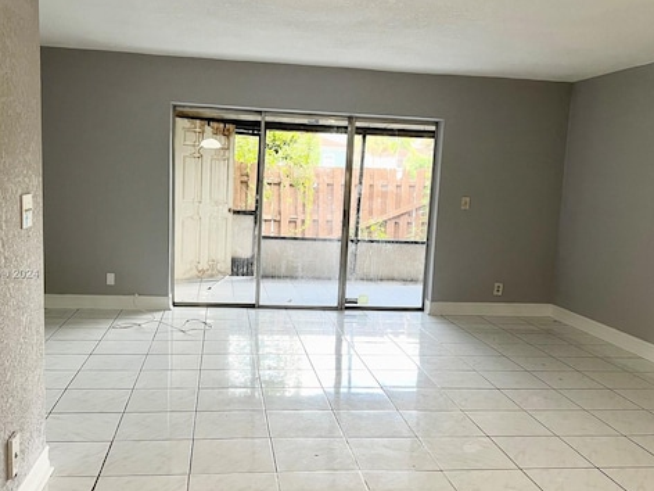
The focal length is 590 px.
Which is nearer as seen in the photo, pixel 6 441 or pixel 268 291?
pixel 6 441

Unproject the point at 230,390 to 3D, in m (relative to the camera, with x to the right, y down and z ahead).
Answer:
(-0.60, 0.89, 3.60)

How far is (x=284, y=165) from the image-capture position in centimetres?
601

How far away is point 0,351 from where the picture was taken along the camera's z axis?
6.44 feet

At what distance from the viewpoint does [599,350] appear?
4.97 metres

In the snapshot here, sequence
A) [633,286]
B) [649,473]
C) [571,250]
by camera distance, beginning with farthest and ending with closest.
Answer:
[571,250]
[633,286]
[649,473]

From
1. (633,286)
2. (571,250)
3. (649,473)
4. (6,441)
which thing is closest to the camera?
(6,441)

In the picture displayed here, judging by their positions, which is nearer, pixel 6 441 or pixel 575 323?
pixel 6 441

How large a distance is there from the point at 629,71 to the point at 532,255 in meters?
1.92

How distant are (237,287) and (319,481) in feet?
12.1

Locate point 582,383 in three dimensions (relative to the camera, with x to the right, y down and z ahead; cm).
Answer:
(174, 95, 408)

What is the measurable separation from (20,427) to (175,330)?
283 cm

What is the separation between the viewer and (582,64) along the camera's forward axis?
5.13 metres

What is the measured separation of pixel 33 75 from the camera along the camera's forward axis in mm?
2252

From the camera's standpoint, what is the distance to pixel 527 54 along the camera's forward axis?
15.8ft

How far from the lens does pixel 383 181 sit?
243 inches

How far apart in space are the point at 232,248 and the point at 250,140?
1.10m

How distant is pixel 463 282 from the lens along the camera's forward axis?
6128 millimetres

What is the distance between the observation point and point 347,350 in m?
4.68

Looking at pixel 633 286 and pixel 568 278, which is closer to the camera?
pixel 633 286

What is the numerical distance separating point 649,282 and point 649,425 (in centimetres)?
175

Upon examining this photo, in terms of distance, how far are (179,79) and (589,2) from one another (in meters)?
3.47

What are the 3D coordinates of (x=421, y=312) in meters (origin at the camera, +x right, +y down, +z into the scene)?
(0.99, 0.71, 6.21)
